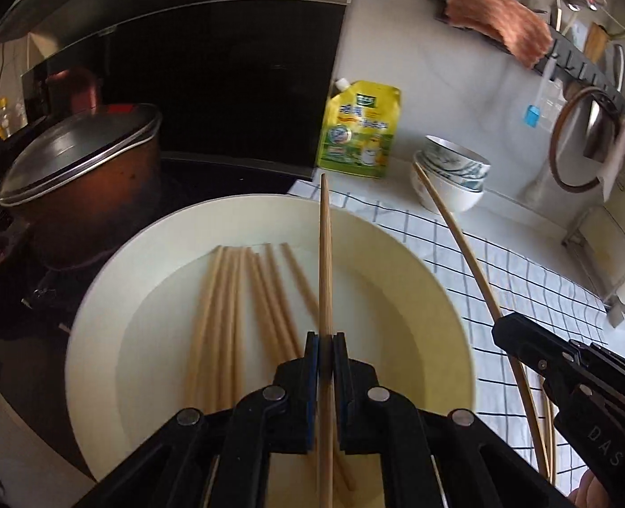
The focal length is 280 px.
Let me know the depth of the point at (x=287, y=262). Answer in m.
About 0.267 meters.
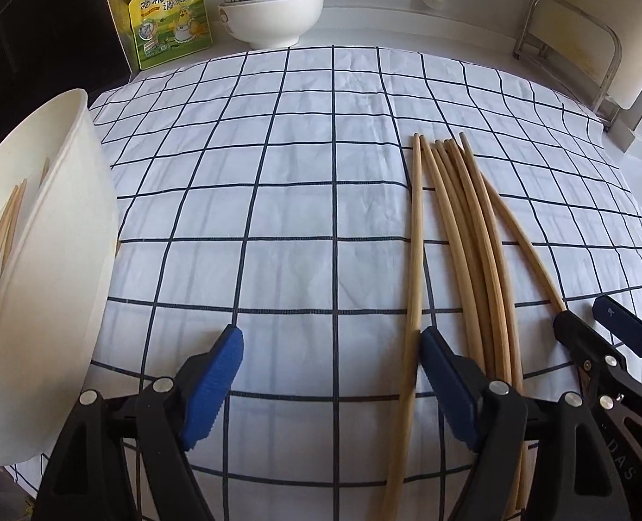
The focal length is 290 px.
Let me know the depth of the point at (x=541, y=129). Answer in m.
About 0.204 meters.
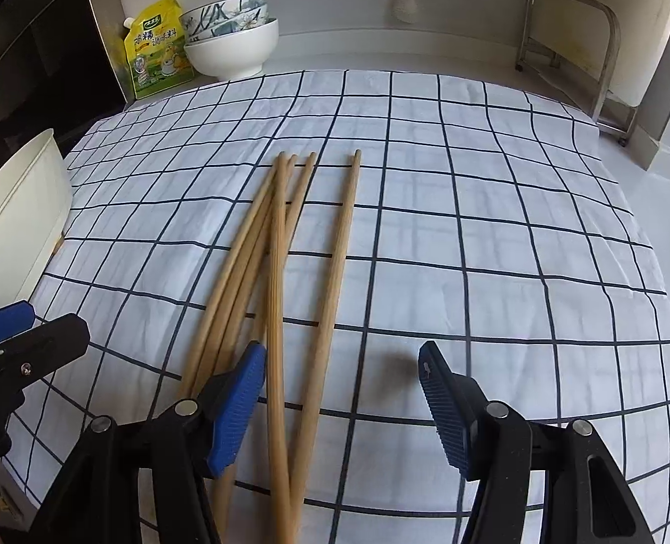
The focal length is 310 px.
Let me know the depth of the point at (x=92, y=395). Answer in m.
About 0.118 meters.
